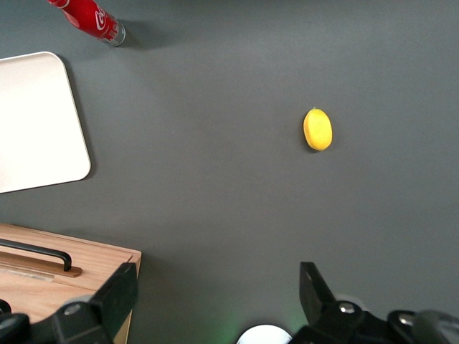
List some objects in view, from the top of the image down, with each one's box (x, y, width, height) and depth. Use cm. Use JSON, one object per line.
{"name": "red Coca-Cola bottle", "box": [47, 0, 79, 47], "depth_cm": 43.5}
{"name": "white tray", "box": [0, 52, 90, 141], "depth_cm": 58.5}
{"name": "yellow lemon", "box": [303, 108, 29, 42], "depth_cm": 53.8}
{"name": "wooden box", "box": [0, 224, 141, 120], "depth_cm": 45.5}

